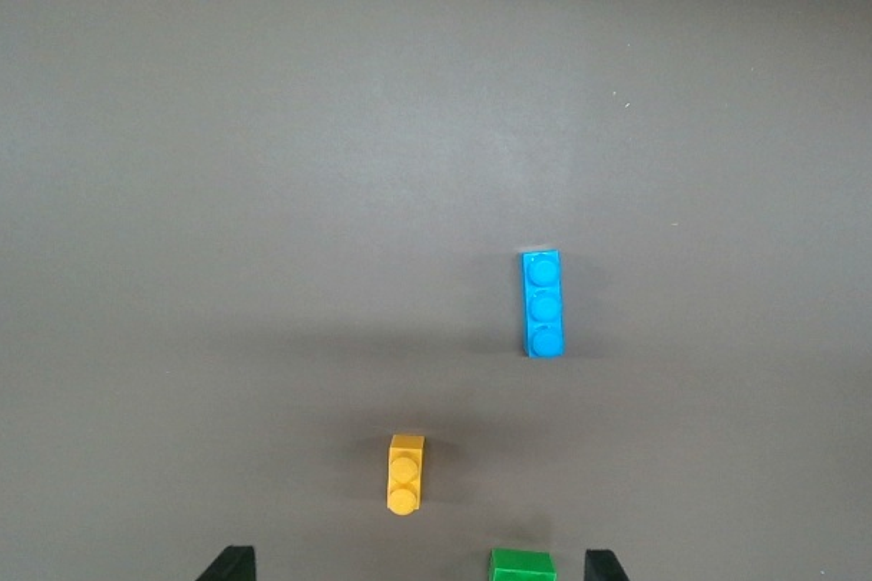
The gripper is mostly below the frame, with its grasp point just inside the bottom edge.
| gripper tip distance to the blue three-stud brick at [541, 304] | 34 centimetres |
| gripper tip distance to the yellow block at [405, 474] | 35 centimetres |
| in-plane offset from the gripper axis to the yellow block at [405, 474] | left by 4 centimetres, then down by 8 centimetres |
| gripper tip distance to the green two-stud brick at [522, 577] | 43 centimetres |
